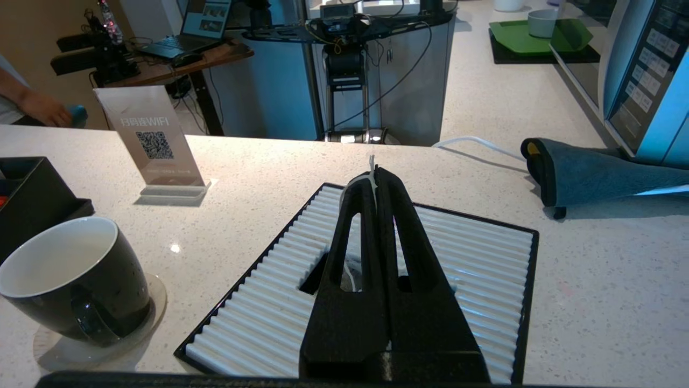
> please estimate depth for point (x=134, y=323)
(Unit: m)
0.328 m
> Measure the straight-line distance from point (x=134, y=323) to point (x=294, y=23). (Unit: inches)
56.7 in
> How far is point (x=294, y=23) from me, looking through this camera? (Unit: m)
1.486 m
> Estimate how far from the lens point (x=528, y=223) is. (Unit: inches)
15.6 in
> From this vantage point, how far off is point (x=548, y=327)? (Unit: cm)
29.8 cm
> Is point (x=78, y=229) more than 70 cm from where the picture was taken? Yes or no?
No
